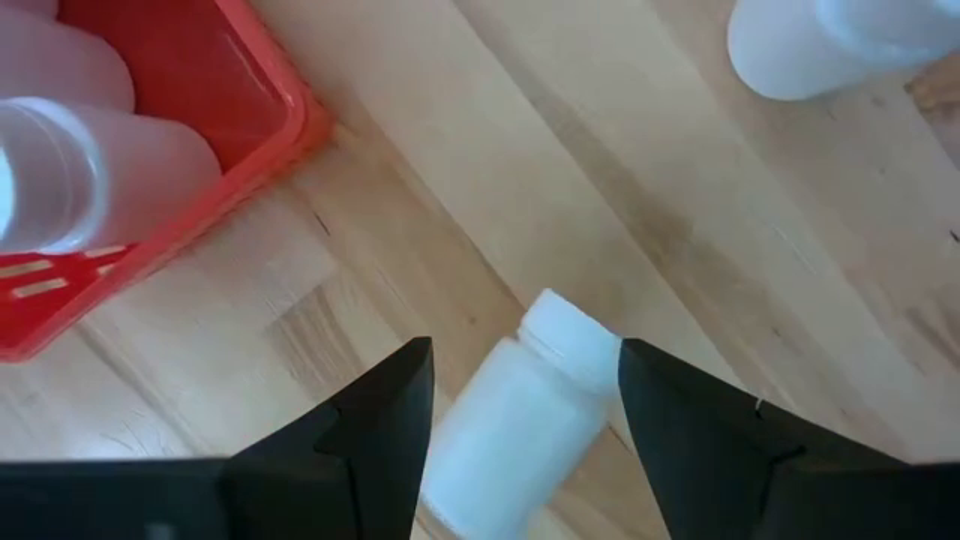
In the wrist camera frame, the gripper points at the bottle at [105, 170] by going up.
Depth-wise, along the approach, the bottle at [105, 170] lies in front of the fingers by 3 cm.
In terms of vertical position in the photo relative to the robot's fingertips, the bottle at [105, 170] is further up.
